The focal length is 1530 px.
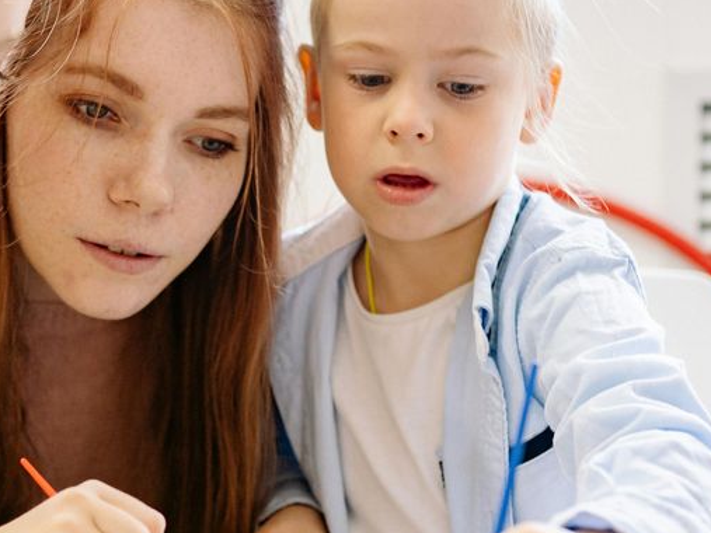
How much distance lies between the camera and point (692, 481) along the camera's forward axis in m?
0.80

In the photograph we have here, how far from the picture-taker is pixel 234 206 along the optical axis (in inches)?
47.0

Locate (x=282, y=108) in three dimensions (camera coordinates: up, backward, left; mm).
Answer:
(122, -1179, 56)

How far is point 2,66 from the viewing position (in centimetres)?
105

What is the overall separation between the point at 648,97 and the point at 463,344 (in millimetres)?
925

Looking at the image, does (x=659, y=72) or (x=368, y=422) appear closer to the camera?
(x=368, y=422)

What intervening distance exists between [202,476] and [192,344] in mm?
106

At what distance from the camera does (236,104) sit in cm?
111

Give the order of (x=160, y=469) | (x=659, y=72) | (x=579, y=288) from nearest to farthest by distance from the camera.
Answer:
(x=579, y=288)
(x=160, y=469)
(x=659, y=72)

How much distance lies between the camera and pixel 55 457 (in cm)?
124

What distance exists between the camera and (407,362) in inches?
47.2

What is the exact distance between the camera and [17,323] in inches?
48.1

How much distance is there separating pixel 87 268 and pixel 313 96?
0.23 m

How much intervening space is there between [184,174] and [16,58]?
0.15 meters

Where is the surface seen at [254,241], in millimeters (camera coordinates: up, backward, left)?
(19, -1196, 79)

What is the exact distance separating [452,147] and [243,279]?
20 cm

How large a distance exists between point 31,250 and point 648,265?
1.07 metres

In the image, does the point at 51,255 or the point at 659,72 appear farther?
the point at 659,72

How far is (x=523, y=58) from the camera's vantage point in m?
1.16

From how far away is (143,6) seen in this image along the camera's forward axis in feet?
3.55

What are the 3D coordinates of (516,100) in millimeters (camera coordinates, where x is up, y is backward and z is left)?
(124, -1152, -120)

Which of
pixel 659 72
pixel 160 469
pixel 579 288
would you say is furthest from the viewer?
pixel 659 72
